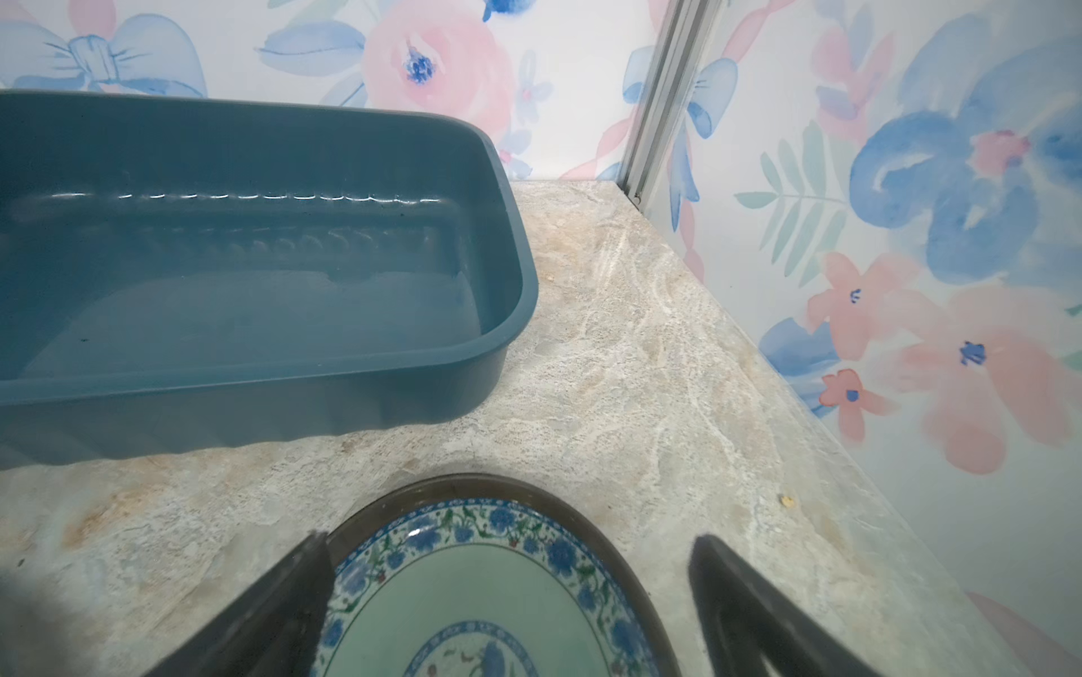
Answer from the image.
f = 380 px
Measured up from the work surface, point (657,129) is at 5.3 centimeters.
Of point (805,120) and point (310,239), point (310,239) is lower.
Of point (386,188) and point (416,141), point (386,188) is lower.
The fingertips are 8.5 centimeters off the work surface.
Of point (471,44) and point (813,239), point (471,44) is higher.
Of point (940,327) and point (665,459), point (665,459) is lower.
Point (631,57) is 10.6 centimeters above the work surface.
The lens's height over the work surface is 18.8 centimeters.
